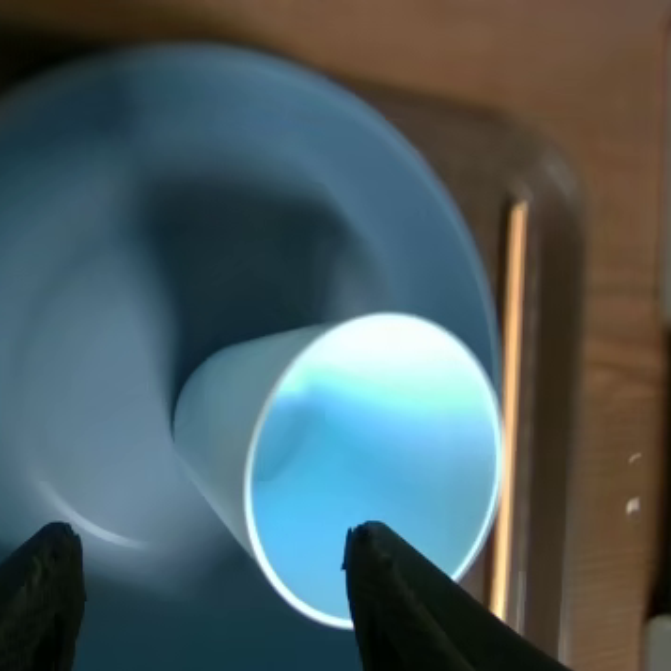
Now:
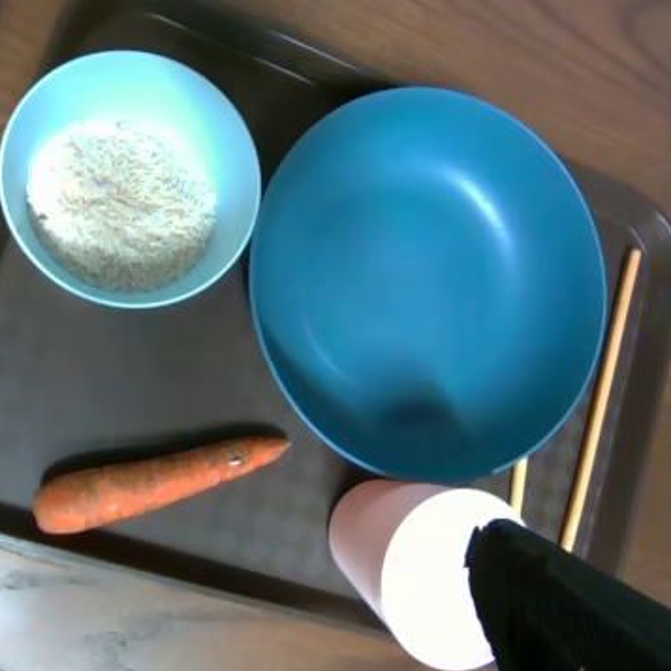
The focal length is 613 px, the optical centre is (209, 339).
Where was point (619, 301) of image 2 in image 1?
[507, 283]
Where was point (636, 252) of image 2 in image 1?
[519, 208]
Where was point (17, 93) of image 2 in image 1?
out of view
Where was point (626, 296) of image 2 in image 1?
[516, 272]
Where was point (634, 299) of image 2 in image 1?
[526, 274]
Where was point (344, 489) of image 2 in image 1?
out of view
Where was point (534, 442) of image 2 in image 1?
hidden
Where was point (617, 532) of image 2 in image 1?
[552, 590]
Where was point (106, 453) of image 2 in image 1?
out of view
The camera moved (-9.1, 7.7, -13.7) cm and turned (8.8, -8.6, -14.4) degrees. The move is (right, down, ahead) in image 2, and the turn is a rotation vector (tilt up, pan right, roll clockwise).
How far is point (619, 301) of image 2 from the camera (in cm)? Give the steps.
Same point in image 1: (507, 283)
Lens distortion: small
With the camera's turn undone = (507, 283) rotated by (-8.8, 8.6, 14.4) degrees = (626, 472)
Shift in y = 472 − 301 = 171 px
Pixels from centre = 472 − 339 = 133 px
Depth = (focal length × move down − pixels from centre × move ahead) / shift = (613 × 7.7 − 133 × (-13.7)) / 171 = (4720.1 − (-1822.1)) / 171 = 6542.2 / 171 = 38.3 cm
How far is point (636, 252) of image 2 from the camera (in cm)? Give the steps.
Same point in image 1: (519, 208)
Lens distortion: small
With the camera's turn undone = (519, 208) rotated by (-8.8, 8.6, 14.4) degrees = (653, 395)
Shift in y = 395 − 252 = 143 px
Pixels from centre = 395 − 339 = 56 px
Depth = (focal length × move down − pixels from centre × move ahead) / shift = (613 × 7.7 − 56 × (-13.7)) / 143 = (4720.1 − (-767.2)) / 143 = 5487.3 / 143 = 38.4 cm
